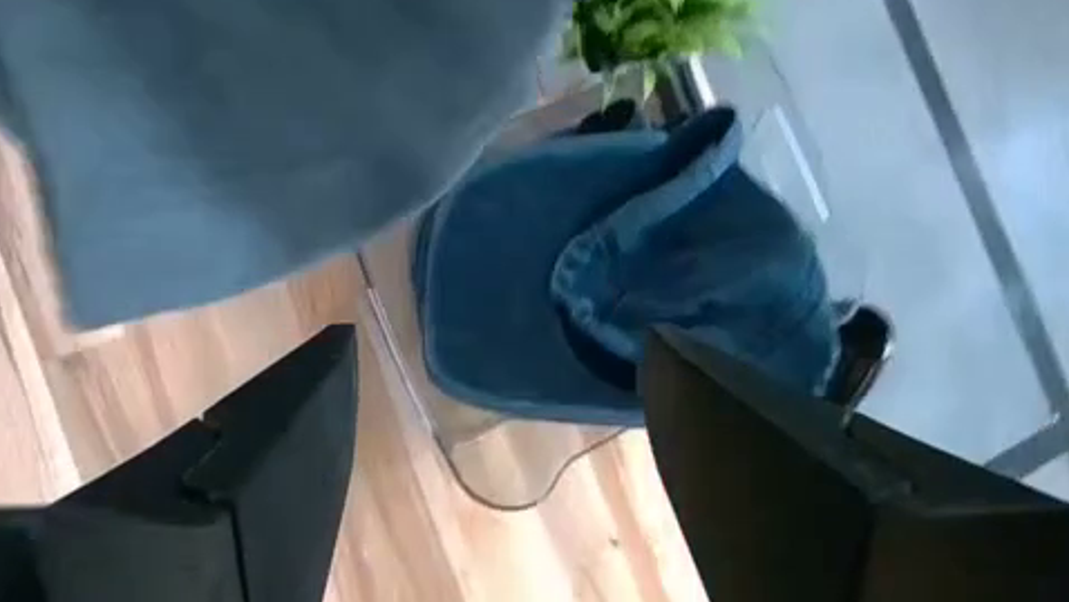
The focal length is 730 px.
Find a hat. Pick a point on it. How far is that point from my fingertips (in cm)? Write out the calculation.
Where the fingertips would meet: at (513, 350), depth ~ 10.9 cm
Hat: at (611, 236), depth ~ 38.2 cm
Ahead = object depth - fingertip depth = 38.2 - 10.9 = 27.3 cm
Right of the fingertips ~ 7.8 cm
Down from the fingertips ~ -1.4 cm
Distance = sqrt(ahead**2 + right**2 + down**2) = sqrt(27.3**2 + 7.8**2 + (-1.4)**2) = 28.4 cm
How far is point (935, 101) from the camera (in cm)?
172.2
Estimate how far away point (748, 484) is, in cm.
7.6
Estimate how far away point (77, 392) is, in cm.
37.7
